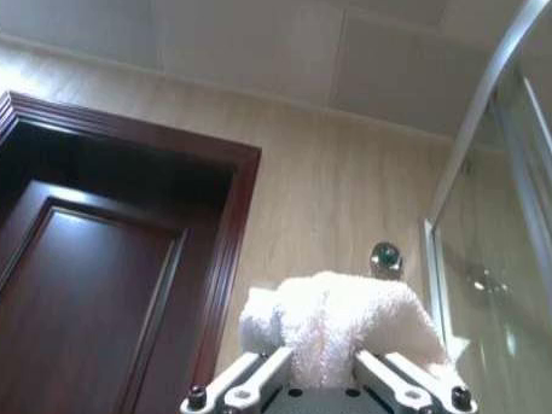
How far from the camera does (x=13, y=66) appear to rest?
1472 millimetres

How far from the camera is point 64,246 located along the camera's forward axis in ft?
3.987

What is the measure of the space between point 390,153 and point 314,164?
28.5 centimetres

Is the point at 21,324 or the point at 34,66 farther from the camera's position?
the point at 34,66

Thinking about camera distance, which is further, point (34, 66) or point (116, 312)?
point (34, 66)

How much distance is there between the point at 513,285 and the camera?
2.539 ft

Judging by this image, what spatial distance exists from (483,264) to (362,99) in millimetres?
649

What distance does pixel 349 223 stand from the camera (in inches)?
46.96

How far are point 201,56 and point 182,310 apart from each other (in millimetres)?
696

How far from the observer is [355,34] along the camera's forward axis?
1.274m

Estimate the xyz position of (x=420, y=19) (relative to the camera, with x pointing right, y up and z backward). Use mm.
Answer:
(455, 441, -1213)

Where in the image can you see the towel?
[333, 324]

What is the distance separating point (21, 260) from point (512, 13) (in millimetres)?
1550

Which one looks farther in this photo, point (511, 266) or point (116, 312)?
point (116, 312)

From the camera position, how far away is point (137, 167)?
131.5cm

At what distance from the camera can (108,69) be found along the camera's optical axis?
1499mm

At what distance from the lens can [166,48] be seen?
1.435 metres

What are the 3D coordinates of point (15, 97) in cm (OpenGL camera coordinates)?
(-86.6, 27.4, -134.6)
